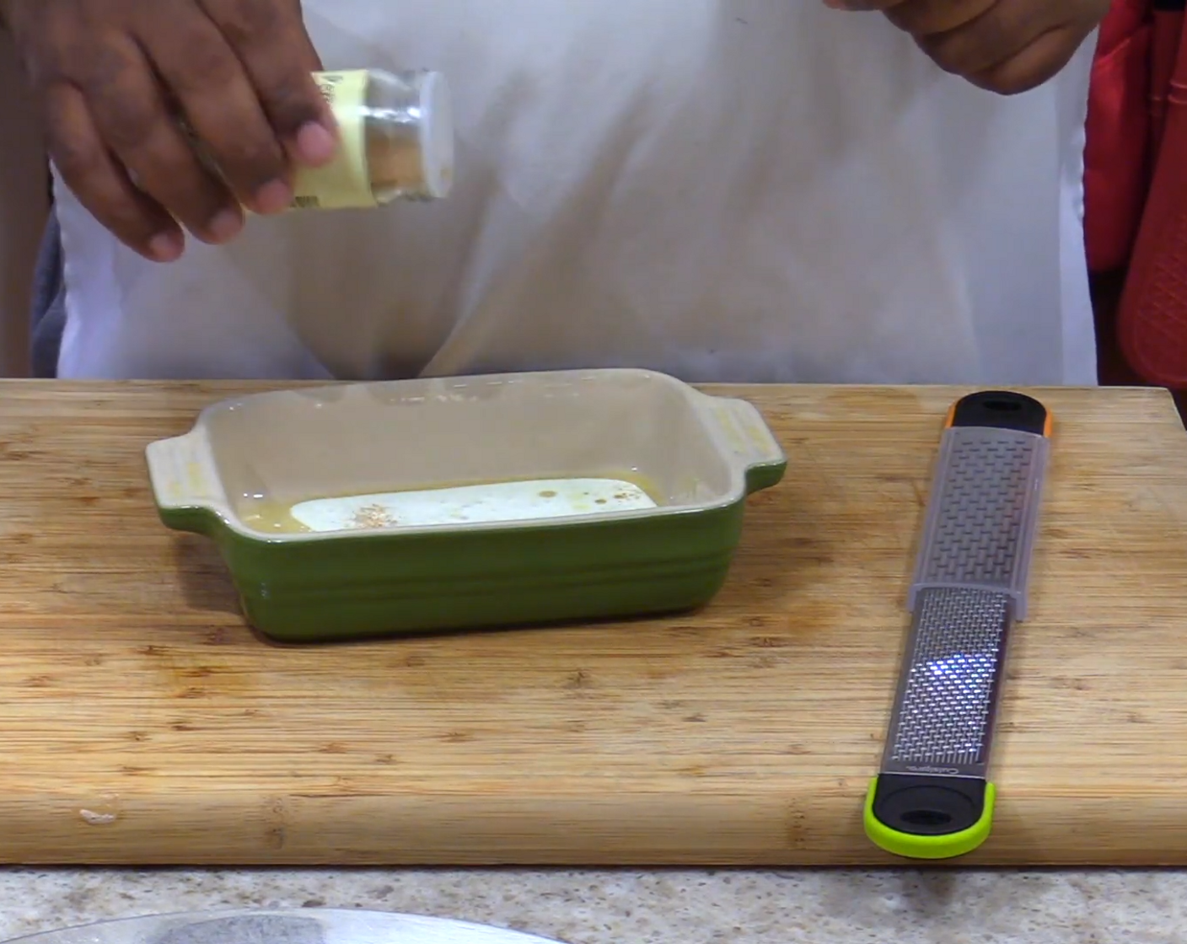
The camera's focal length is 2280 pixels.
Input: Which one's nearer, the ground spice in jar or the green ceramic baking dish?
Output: ground spice in jar
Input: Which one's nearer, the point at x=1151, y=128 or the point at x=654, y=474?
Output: point at x=654, y=474
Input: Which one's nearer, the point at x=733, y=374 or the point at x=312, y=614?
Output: point at x=312, y=614
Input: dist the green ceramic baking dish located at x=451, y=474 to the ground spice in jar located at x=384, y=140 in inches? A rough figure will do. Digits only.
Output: 7
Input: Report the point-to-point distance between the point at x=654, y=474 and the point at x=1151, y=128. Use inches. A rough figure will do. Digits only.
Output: 15
